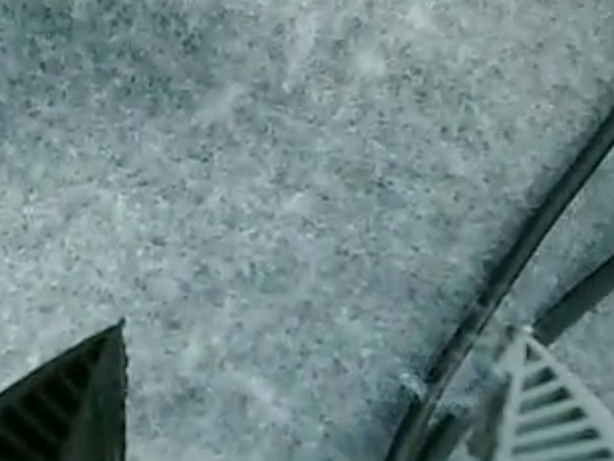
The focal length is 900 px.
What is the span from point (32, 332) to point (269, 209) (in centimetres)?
6.1

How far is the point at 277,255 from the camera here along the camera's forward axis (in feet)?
0.681

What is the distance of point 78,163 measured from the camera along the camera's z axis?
20.6 cm

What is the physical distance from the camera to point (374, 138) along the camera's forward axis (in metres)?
0.217

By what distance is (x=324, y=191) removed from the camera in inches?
8.37

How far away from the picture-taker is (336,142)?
0.709 feet

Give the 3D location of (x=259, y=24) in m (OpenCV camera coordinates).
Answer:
(-0.012, -0.050, 0.221)

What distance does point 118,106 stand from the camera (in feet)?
0.692

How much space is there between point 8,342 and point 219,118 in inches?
2.83

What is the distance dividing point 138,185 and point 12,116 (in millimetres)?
34

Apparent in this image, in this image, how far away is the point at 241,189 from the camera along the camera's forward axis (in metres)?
0.210

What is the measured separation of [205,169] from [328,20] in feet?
0.160

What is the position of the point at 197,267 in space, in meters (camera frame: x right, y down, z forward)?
(-0.025, 0.008, 0.205)

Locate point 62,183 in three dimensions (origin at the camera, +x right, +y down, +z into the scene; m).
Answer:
(-0.057, -0.011, 0.205)

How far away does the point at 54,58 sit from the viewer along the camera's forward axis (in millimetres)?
211

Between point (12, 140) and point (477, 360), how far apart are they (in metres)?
0.118

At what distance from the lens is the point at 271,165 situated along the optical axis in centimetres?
21.3

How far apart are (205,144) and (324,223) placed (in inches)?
1.33
